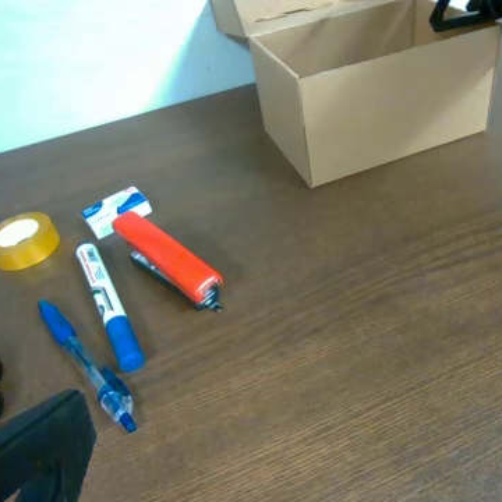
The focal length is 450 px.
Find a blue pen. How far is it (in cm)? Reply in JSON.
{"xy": [113, 395], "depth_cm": 26.2}
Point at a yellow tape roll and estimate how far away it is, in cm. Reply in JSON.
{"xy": [20, 243], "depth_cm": 36.6}
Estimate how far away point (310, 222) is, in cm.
37.5
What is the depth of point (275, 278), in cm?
33.2
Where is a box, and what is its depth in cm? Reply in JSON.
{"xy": [377, 84], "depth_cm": 37.2}
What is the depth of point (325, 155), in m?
0.393
